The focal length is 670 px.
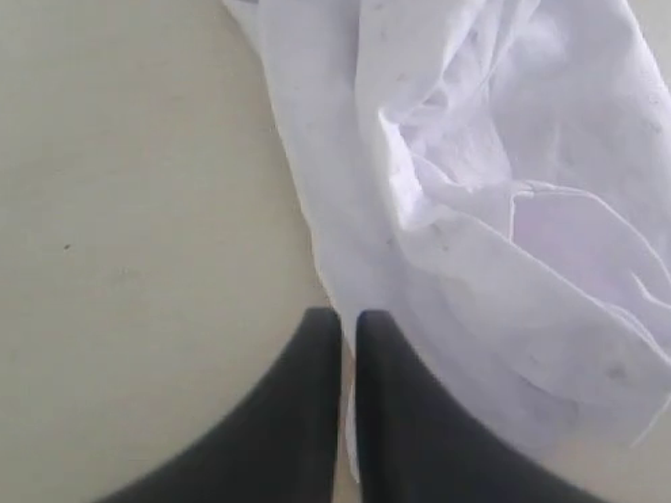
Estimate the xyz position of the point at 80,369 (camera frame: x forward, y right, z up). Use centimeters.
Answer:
(25.9, -9.5, -4.4)

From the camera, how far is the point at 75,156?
27.2 cm

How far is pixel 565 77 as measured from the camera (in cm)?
33.6

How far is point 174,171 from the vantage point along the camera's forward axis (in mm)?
282

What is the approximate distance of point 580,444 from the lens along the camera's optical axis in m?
0.317

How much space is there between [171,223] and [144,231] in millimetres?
11

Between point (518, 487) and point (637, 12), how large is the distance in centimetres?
38.2

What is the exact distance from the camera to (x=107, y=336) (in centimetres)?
26.4

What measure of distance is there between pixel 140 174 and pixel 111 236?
2.8cm

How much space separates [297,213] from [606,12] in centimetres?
19.6

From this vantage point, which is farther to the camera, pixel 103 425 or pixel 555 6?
pixel 555 6

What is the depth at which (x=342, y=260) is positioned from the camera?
293 millimetres

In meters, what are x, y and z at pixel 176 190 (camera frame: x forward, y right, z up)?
(0.281, -0.066, 0.026)

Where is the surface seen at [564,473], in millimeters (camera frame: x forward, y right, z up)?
(312, 106, -102)

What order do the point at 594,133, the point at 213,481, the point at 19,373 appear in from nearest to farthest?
the point at 213,481, the point at 19,373, the point at 594,133

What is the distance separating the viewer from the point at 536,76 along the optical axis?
0.334 m

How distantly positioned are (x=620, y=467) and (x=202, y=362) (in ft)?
0.667

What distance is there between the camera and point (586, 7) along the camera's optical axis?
0.338m

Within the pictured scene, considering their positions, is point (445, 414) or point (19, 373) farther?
point (19, 373)

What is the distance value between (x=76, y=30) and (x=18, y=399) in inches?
5.83

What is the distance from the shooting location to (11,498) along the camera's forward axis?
24.6 centimetres

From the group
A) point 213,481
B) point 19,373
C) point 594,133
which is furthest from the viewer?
point 594,133

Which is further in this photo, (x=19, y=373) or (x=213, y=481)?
(x=19, y=373)
